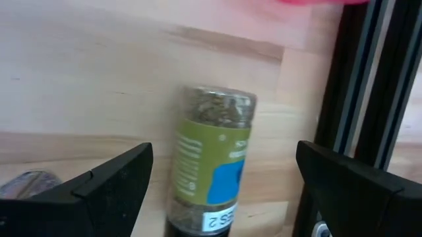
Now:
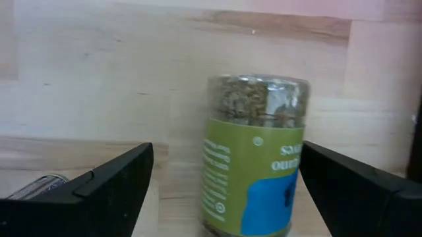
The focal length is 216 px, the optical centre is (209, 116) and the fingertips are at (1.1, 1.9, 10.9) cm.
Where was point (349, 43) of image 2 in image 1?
[282, 65]
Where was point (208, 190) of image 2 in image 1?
[181, 174]
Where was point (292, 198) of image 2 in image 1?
[240, 176]
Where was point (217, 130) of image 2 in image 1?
[192, 129]
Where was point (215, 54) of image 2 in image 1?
[185, 65]
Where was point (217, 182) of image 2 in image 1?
[189, 167]
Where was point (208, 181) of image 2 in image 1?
[182, 167]
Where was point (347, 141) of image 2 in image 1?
[275, 135]
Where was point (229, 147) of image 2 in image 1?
[201, 142]
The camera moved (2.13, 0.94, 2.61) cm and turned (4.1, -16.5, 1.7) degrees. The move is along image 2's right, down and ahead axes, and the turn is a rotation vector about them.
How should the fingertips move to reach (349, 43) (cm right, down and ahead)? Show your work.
Same point in image 1: (282, 65)
Lens distortion: small
Without the rotation = (282, 65) rotated by (-4.1, 16.5, -1.7) degrees = (358, 71)
Shift in y = 71 - 43 = 28 px
Pixels from centre = 71 - 116 = -45 px
Depth = (focal length * move down - pixels from centre * move ahead) / shift = (216 * 0.94 - (-45) * 2.61) / 28 = (203.04 - (-117.45)) / 28 = 320.49 / 28 = 11.4 cm
Right of the camera = (x - centre x) * depth / focal length = (349 - 209) * 11.4 / 216 = 7.4 cm
Down from the camera = (y - centre y) * depth / focal length = (43 - 116) * 11.4 / 216 = -3.9 cm
Offset = (right, down, depth) - fingertips = (7.4, -3.9, 11.4) - (1.1, 1.9, 10.9) = (6.3, -5.8, 0.5) cm
Between the fingers? no
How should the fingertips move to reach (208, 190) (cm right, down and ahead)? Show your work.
Same point in image 1: (181, 174)
Lens distortion: small
Without the rotation = (181, 174) rotated by (-4.1, 16.5, -1.7) degrees = (246, 191)
Shift in x = 246 - 208 = 38 px
Pixels from centre = 246 - 209 = 37 px
Depth = (focal length * move right - pixels from centre * move ahead) / shift = (216 * 2.13 - 37 * 2.61) / 38 = (460.08 - 96.57) / 38 = 363.51 / 38 = 9.6 cm
Right of the camera = (x - centre x) * depth / focal length = (208 - 209) * 9.6 / 216 = 0.0 cm
Down from the camera = (y - centre y) * depth / focal length = (190 - 116) * 9.6 / 216 = 3.3 cm
Offset = (right, down, depth) - fingertips = (0.0, 3.3, 9.6) - (1.1, 1.9, 10.9) = (-1.1, 1.4, -1.3) cm
Between the fingers? yes
